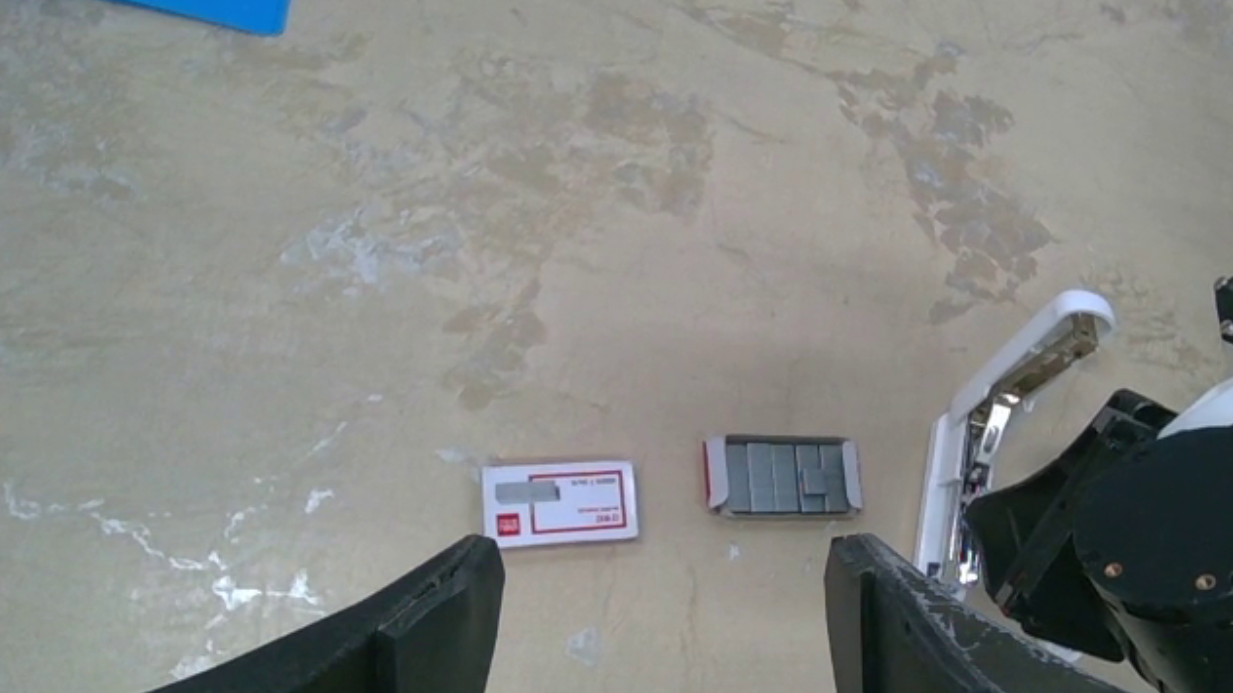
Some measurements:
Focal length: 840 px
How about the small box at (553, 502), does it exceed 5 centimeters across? Nope
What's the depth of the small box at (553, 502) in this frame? 37.8 centimeters
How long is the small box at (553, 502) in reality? 6.7 centimeters
